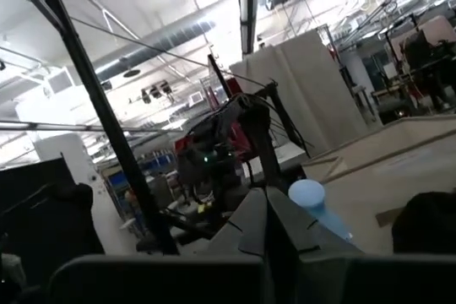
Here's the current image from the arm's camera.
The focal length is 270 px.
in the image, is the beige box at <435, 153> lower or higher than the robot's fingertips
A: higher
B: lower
A
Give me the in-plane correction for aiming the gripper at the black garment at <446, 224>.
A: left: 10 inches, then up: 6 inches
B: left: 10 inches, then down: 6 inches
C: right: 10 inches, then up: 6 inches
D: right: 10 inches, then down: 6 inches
D
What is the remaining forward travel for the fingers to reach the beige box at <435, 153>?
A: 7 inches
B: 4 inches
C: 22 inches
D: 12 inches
D
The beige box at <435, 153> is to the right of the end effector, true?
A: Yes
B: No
A
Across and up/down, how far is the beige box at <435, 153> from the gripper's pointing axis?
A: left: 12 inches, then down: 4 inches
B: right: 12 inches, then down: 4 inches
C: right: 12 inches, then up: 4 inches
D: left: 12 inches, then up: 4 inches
B
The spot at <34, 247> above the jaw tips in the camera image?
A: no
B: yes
A
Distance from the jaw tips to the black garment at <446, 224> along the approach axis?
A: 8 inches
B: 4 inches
A
